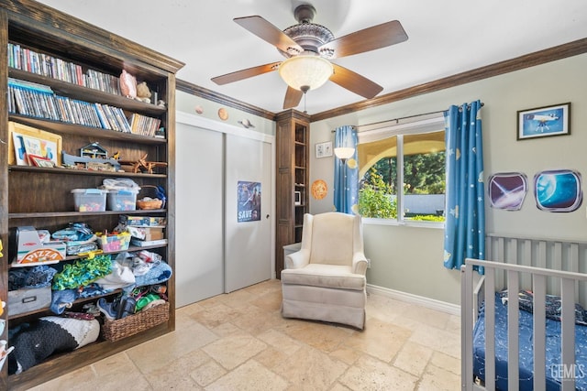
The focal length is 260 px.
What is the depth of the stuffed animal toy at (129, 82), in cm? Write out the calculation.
Endpoints: (127, 71), (127, 97)
Physical size ≈ 20.5 cm
Size in pixels = 97 - 71 = 26 px
Depth = focal length * physical size / size in pixels = 260 * 20.5 / 26 = 205.0 cm
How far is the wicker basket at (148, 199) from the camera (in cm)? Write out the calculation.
Endpoints: (136, 201), (166, 201)
Physical size ≈ 25.3 cm
Size in pixels = 166 - 136 = 30 px
Depth = focal length * physical size / size in pixels = 260 * 25.3 / 30 = 219.3 cm
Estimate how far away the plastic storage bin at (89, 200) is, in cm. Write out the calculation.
Endpoints: (73, 199), (106, 199)
Physical size ≈ 25.1 cm
Size in pixels = 106 - 73 = 33 px
Depth = focal length * physical size / size in pixels = 260 * 25.1 / 33 = 197.8 cm
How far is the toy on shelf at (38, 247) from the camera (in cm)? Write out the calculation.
Endpoints: (16, 246), (66, 246)
Physical size ≈ 31.9 cm
Size in pixels = 66 - 16 = 50 px
Depth = focal length * physical size / size in pixels = 260 * 31.9 / 50 = 165.9 cm
